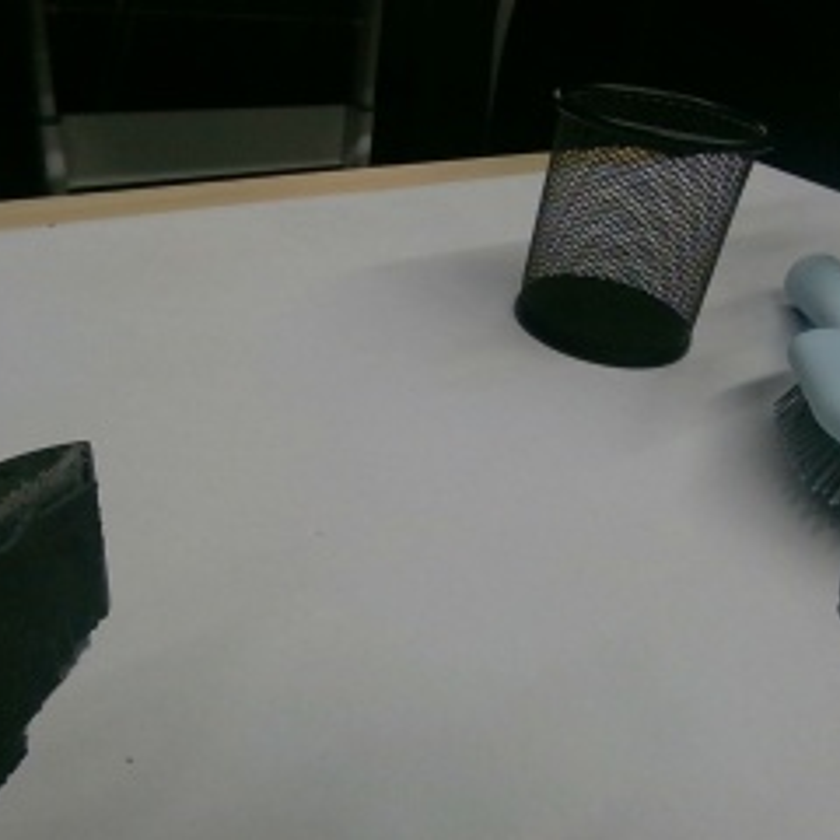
Query: Cropping steadily from the right border, which object starts losing pixels first: the cup or the handle?
Result: The handle
Query: Seen by the camera, which item is not farther right, the handle or the cup?
Result: The cup
Query: To drag a selection box from the center of the cup to the center of the handle in top-origin pixel coordinates, would the y displacement be positive or negative?
Result: Positive
